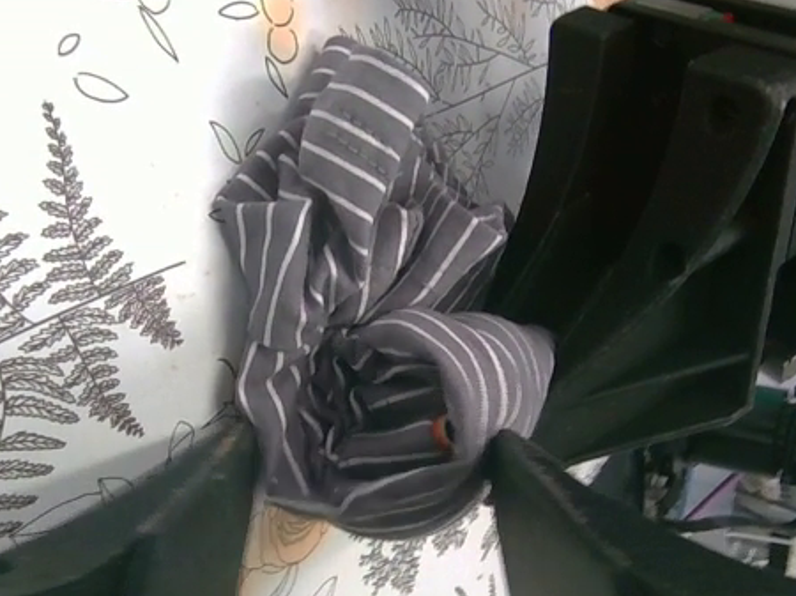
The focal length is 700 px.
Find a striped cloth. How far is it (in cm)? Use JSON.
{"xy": [365, 250], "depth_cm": 14.2}
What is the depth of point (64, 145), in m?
0.114
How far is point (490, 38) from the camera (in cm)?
21.6
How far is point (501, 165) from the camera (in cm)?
23.3
